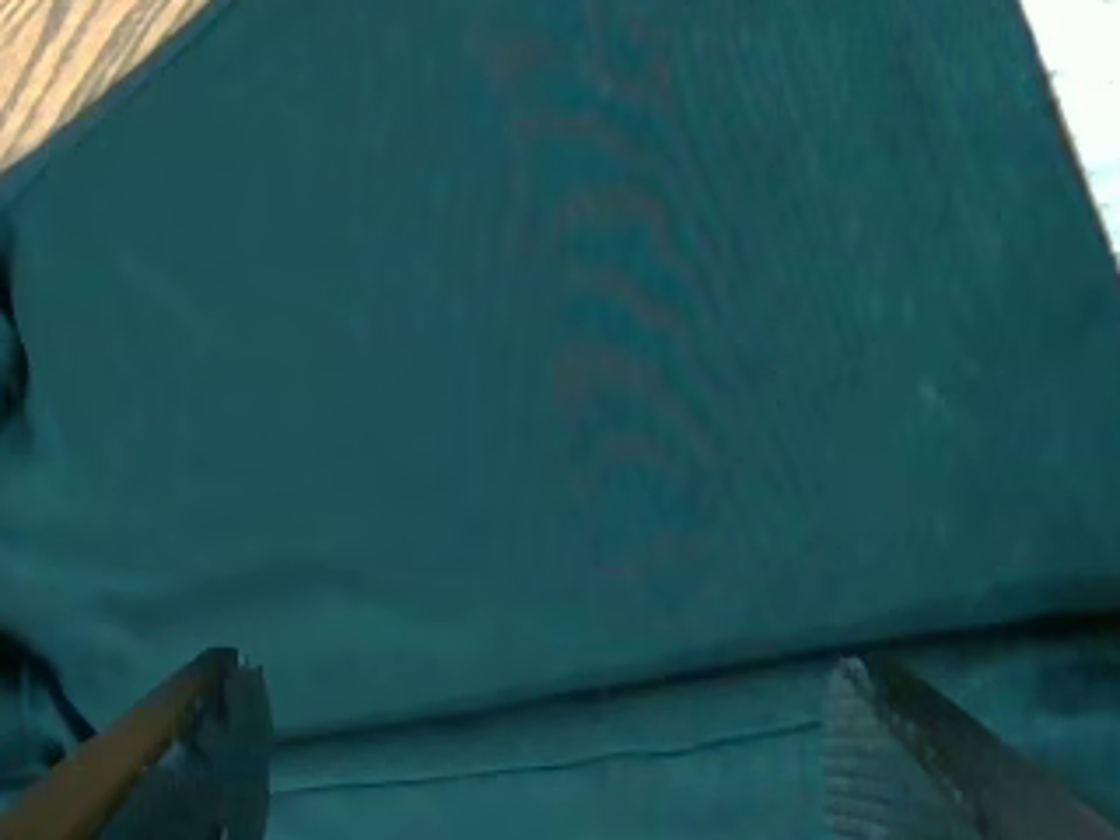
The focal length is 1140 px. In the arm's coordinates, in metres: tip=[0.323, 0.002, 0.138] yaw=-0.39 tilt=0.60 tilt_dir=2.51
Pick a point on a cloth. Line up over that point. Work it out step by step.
Cloth: pixel (519, 358)
Going straight down, the gripper lands at: (982, 298)
Offset right in the picture ≈ -0.107 m
Offset up in the picture ≈ -0.035 m
Picture right, in the arm's axes = (cos(yaw), sin(yaw)) = (cos(-0.39), sin(-0.39)) = (0.925, -0.380)
Picture up, in the arm's axes = (-sin(yaw), cos(yaw)) = (0.380, 0.925)
Move = offset right × picture right + offset up × picture up = -0.107 × (0.925, -0.380) + (-0.035) × (0.380, 0.925) = (-0.112, 0.008) m
Goal = tip + move = (0.323, 0.002) + (-0.112, 0.008) = (0.211, 0.010) m
Distance to move = √((-0.112)² + 0.008²) = 0.112 m
Lined up already (within 0.02 m)? 0.112 ≥ 0.02, so no
